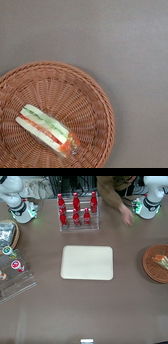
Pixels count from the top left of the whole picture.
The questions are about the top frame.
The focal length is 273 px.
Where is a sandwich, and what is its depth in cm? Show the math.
Pixel: (48, 129)
Opposite edges: (41, 140), (56, 120)
Apparent size = sqrt((56 - 41)**2 + (140 - 120)**2) = 25 px
Real size ~ 5.1 cm
Distance from the camera = focal length * real size / apparent size = 273 * 5.1 / 25 = 55.7 cm
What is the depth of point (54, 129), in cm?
53.4
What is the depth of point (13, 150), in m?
0.629
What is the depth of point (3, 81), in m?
0.571
